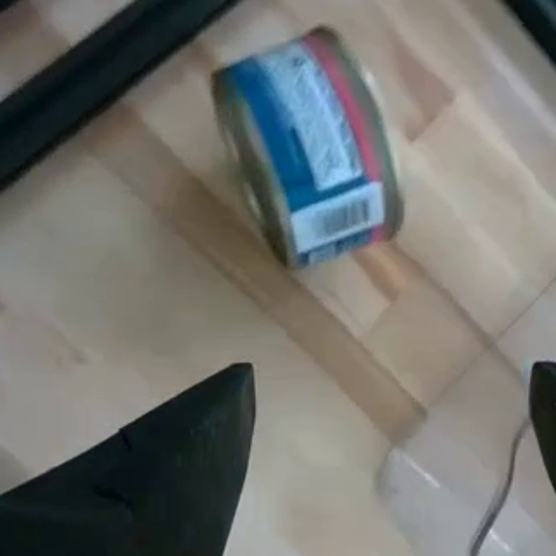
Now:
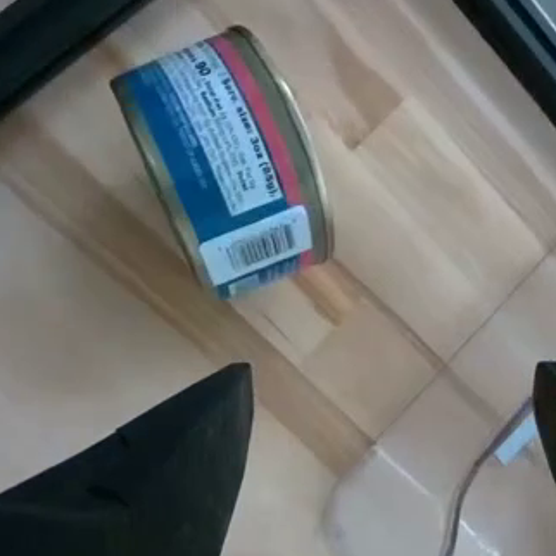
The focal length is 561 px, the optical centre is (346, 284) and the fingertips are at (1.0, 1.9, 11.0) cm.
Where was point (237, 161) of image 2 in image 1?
[326, 141]
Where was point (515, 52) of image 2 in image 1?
out of view
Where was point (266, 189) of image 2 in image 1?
[349, 166]
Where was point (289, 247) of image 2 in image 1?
[364, 220]
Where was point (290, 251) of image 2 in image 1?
[365, 223]
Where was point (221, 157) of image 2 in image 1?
[313, 138]
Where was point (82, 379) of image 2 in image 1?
[167, 340]
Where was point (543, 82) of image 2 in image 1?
out of view
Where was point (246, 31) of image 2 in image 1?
[333, 31]
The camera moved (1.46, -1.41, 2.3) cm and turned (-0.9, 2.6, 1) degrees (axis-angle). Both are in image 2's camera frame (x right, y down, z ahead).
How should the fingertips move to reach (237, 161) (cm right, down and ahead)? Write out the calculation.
In image 1: (326, 141)
Lens distortion: small
Corrected for the turn = (326, 141) rotated by (0.9, -2.6, -1) degrees = (298, 132)
Shift in x = 298 − 237 = 61 px
Pixels from centre = 298 − 346 = -48 px
Depth = (focal length × move right − pixels from centre × move ahead) ÷ shift = (561 × 1.46 − (-48) × 2.3) ÷ 61 = (819.06 − (-110.4)) ÷ 61 = 929.46 ÷ 61 = 15.2 cm
Right of the camera = (x − centre x) × depth ÷ focal length = (237 − 346) × 15.2 ÷ 561 = -3.0 cm
Down from the camera = (y − centre y) × depth ÷ focal length = (161 − 284) × 15.2 ÷ 561 = -3.3 cm
Offset = (right, down, depth) − fingertips = (-3.0, -3.3, 15.2) − (1.0, 1.9, 11.0) = (-4.0, -5.2, 4.2) cm
Between the fingers? no
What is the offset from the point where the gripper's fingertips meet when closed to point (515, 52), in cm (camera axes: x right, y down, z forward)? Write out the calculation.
In image 1: out of view, so can't triangulate
Depth by eye ≈ 27.2 cm
Right of the camera = (x − centre x) × depth ÷ focal length = (515 − 346) × 27.2 ÷ 561 = 8.2 cm
Down from the camera = (y − centre y) × depth ÷ focal length = (52 − 284) × 27.2 ÷ 561 = -11.2 cm
Offset = (right, down, depth) − fingertips = (8.2, -11.2, 27.2) − (1.0, 1.9, 11.0) = (7.2, -13.1, 16.2) cm
Between the fingers? no
